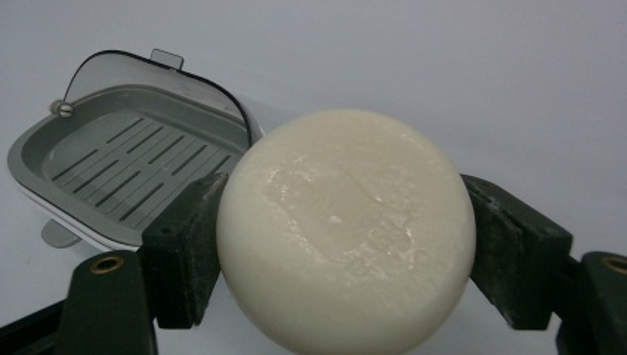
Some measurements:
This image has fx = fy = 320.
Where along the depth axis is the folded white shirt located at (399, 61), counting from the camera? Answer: Not in the image
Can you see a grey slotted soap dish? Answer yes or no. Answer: Yes
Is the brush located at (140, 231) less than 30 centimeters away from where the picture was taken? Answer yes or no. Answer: Brush not found
